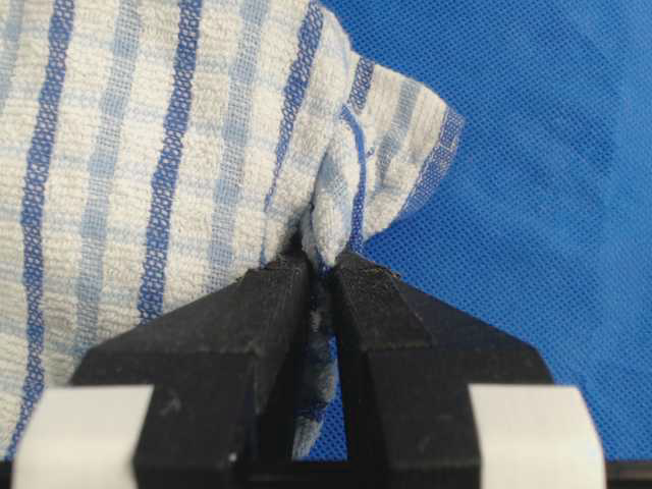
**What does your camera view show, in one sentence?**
It shows my black gripper fingers pinching a white terry cloth with blue stripes over a textured blue surface.

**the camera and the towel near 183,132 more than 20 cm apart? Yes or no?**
no

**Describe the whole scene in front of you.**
My two black gripper fingers, each with a white patch, are closed around a bunched-up part of a white cloth with blue stripes. The cloth spreads out to the left and its gathered end sticks out above my fingertips. Behind it is a blue surface with a fine woven or dotted texture.

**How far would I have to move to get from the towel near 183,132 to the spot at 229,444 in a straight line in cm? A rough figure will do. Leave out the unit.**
8

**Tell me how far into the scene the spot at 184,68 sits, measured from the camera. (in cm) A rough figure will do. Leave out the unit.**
13

